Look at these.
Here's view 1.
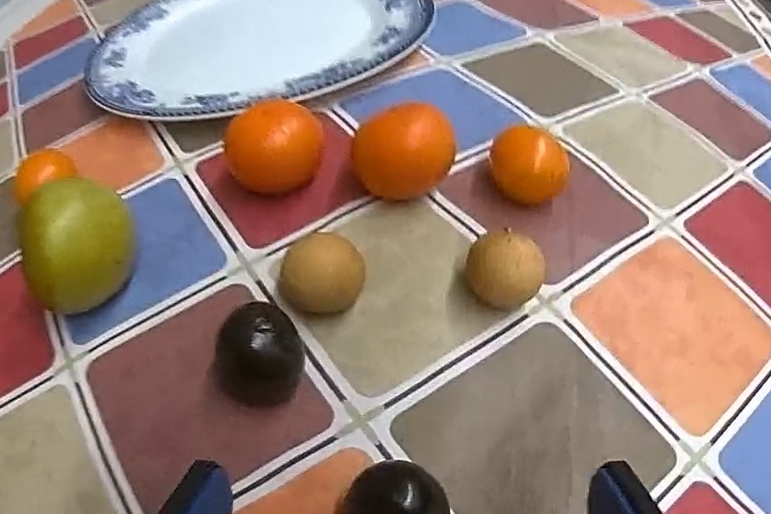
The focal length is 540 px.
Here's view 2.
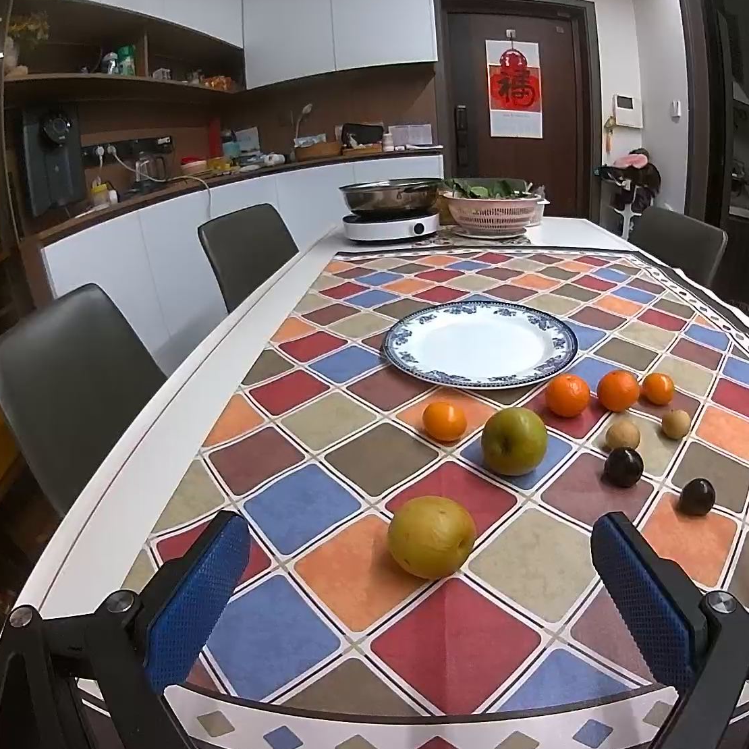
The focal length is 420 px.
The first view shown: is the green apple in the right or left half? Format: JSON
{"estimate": "left"}

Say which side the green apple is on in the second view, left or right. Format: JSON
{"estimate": "right"}

